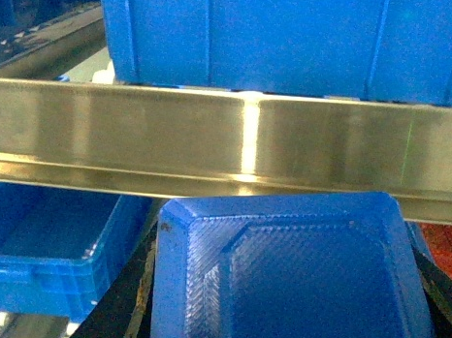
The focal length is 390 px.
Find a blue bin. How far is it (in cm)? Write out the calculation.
Pixel: (267, 279)
Edge pixels: (155, 278), (419, 278)
Apparent span = 419 - 155 = 264 px
Physical span: about 4.7 cm
Distance = focal length * physical span / apparent span = 390 * 4.7 / 264 = 6.9 cm
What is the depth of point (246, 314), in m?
0.063
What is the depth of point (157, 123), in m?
0.302
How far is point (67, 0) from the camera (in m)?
0.691
